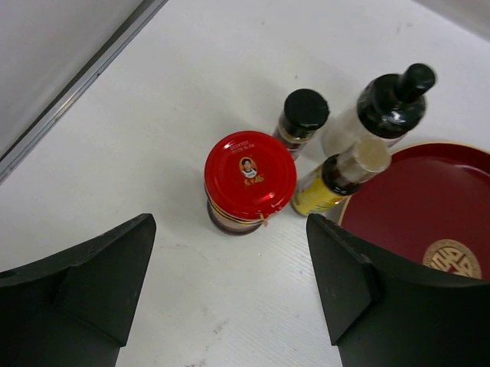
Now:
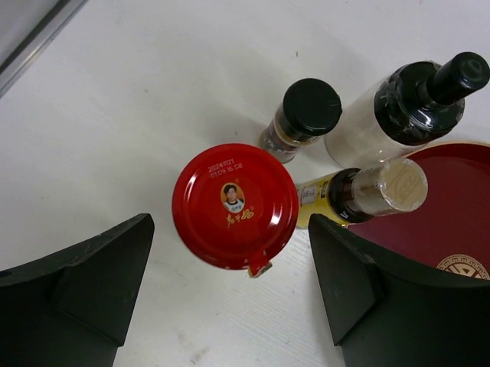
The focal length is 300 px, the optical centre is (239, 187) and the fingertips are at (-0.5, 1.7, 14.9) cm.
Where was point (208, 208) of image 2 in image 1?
[231, 175]
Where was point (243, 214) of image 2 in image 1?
[255, 179]
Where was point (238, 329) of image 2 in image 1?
[253, 303]
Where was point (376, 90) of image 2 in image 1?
[357, 98]
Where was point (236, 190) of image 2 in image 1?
[250, 162]
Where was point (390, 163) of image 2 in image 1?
[361, 139]
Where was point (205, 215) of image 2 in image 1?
[229, 180]
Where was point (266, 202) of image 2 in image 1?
[273, 172]
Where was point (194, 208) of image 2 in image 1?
[220, 175]
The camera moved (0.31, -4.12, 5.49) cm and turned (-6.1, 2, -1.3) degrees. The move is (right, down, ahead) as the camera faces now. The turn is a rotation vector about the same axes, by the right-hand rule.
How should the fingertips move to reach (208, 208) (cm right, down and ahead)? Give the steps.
In image 1: (231, 175)
Lens distortion: small
Corrected for the turn = (231, 175) rotated by (6.1, -2, 1.3) degrees = (221, 142)
Disparity in y = 142 - 208 = -66 px
Pixels from centre = 142 - 187 = -45 px
Depth = (focal length * move down - pixels from centre * move ahead) / disparity = (300 * (-4.12) - (-45) * 5.49) / (-66) = (-1236 - (-247.05)) / (-66) = -988.95 / (-66) = 15.0 cm
Right of the camera = (x - centre x) * depth / focal length = (208 - 239) * 15.0 / 300 = -1.6 cm
Down from the camera = (y - centre y) * depth / focal length = (208 - 187) * 15.0 / 300 = 1.1 cm
From the fingertips = (right, down, depth) - fingertips = (-1.6, 1.1, 15.0) - (-0.5, 1.7, 14.9) = (-1.1, -0.6, 0.1) cm
Between the fingers? yes
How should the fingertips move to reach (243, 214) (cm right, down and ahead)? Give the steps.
In image 1: (255, 179)
Lens distortion: small
Corrected for the turn = (255, 179) rotated by (6.1, -2, 1.3) degrees = (245, 147)
Disparity in y = 147 - 214 = -67 px
Pixels from centre = 147 - 187 = -40 px
Depth = (focal length * move down - pixels from centre * move ahead) / disparity = (300 * (-4.12) - (-40) * 5.49) / (-67) = (-1236 - (-219.6)) / (-67) = -1016.4 / (-67) = 15.2 cm
Right of the camera = (x - centre x) * depth / focal length = (243 - 239) * 15.2 / 300 = 0.2 cm
Down from the camera = (y - centre y) * depth / focal length = (214 - 187) * 15.2 / 300 = 1.4 cm
From the fingertips = (right, down, depth) - fingertips = (0.2, 1.4, 15.2) - (-0.5, 1.7, 14.9) = (0.7, -0.3, 0.3) cm
Between the fingers? yes
